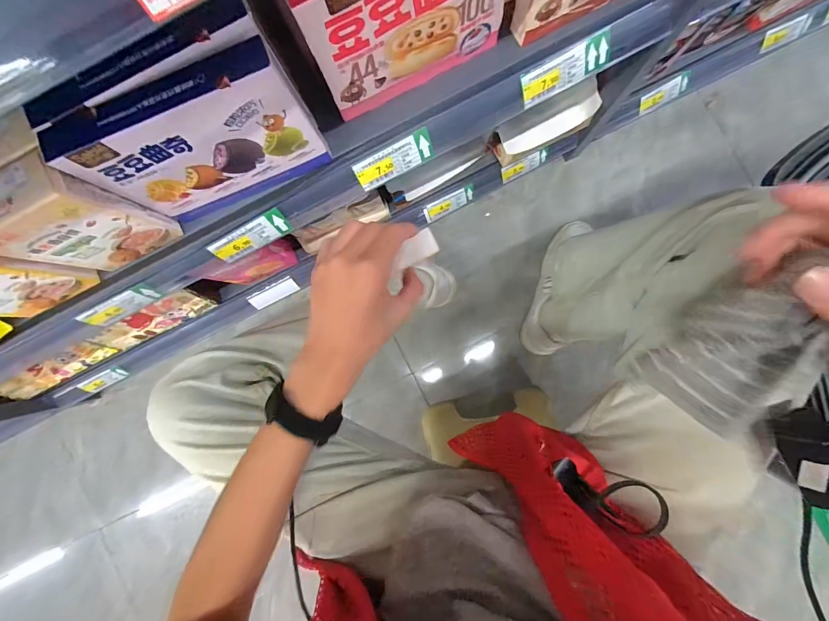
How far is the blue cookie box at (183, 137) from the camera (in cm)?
32.7
